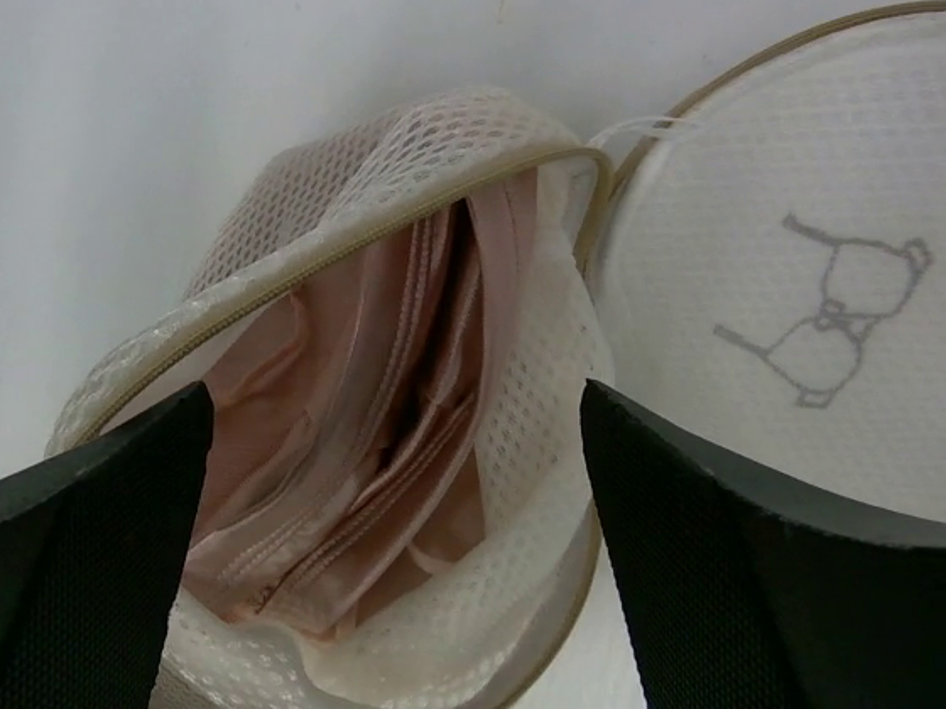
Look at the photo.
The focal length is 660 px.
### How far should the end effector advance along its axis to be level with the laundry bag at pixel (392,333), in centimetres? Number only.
2.4

